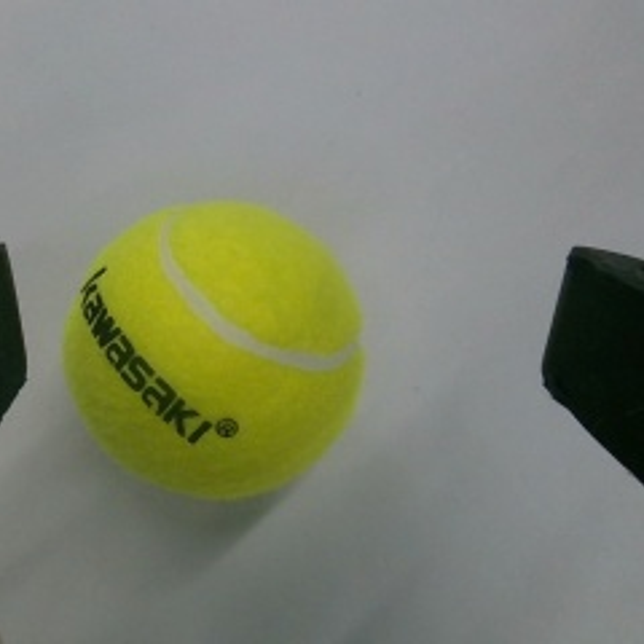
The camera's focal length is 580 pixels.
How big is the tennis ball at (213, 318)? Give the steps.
Actual span ~ 6.0 cm
Edge pixels: (213, 202), (213, 497)
Span in pixels = 497 - 202 = 295 px
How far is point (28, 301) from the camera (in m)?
0.161
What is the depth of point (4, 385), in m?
0.087
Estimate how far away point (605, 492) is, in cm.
17.3
